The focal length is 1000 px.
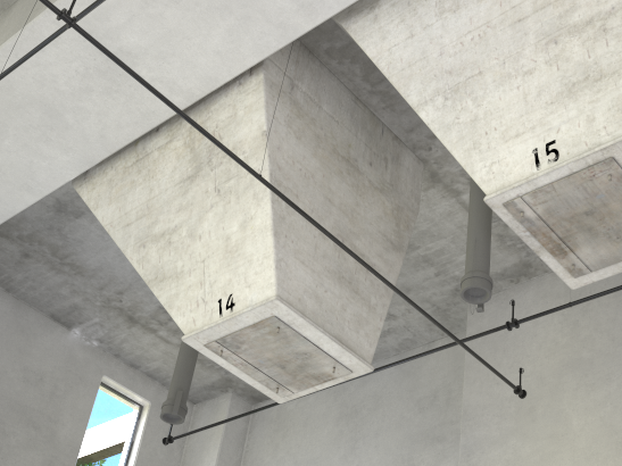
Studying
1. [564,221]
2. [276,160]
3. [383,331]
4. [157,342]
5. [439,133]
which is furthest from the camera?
[157,342]

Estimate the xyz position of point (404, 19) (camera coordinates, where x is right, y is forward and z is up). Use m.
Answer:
(0.73, 7.90, 1.65)

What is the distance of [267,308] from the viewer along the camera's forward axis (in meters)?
7.91

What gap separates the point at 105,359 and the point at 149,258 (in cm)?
538

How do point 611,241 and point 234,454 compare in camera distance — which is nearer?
point 611,241

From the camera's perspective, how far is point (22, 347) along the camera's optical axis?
13.2 m

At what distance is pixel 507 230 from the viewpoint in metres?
11.0

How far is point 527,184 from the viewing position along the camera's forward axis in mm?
6622

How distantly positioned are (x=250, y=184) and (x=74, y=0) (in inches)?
85.2

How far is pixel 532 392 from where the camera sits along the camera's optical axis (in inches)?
416

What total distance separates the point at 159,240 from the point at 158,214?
10.6 inches

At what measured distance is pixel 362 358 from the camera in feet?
27.3

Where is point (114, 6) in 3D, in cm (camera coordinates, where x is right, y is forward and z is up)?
(-159, 845, 184)

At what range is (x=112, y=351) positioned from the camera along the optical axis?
556 inches

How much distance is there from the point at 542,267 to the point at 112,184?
16.1 feet

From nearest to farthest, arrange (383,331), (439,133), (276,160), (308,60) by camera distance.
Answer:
1. (439,133)
2. (276,160)
3. (308,60)
4. (383,331)

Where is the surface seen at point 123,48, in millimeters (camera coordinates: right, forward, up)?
(-1584, 8785, 1558)

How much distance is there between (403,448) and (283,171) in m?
4.99

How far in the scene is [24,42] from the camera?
351 inches

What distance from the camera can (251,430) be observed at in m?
14.5

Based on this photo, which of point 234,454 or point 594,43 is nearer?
point 594,43

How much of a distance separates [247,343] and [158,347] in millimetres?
5803

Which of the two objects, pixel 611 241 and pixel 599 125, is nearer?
pixel 599 125
